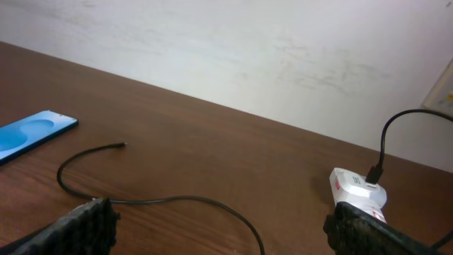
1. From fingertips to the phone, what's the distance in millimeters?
414
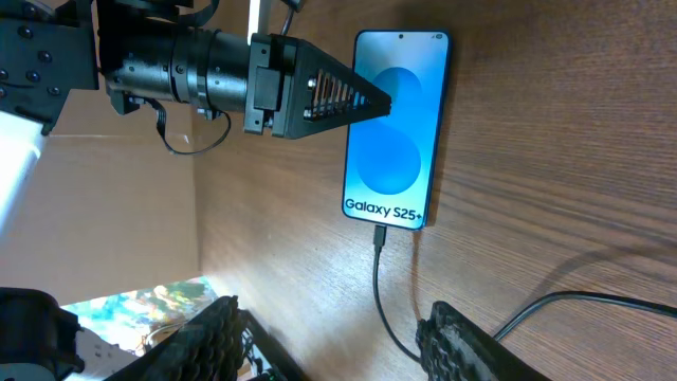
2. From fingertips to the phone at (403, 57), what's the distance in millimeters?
233
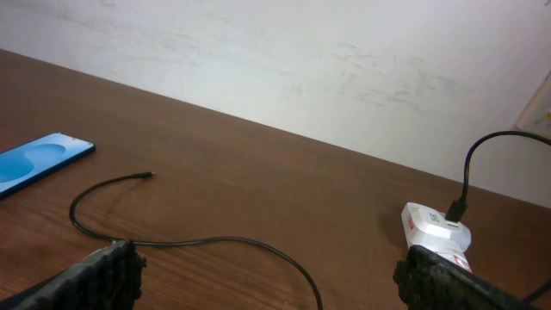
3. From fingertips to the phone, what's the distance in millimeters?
416
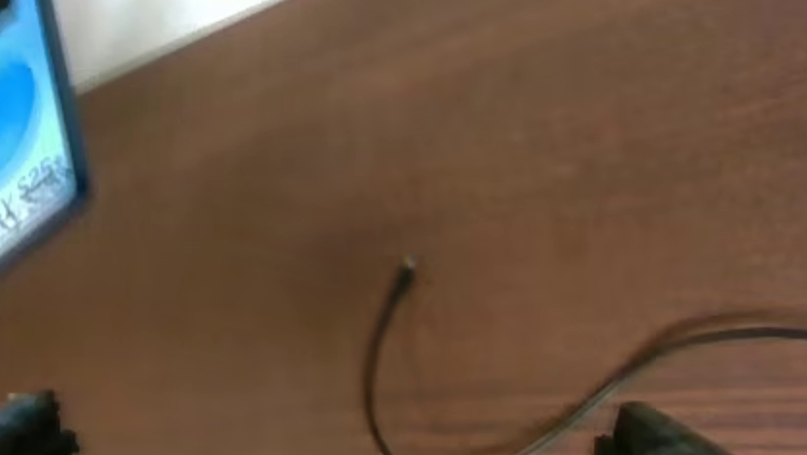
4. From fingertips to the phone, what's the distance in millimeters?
201
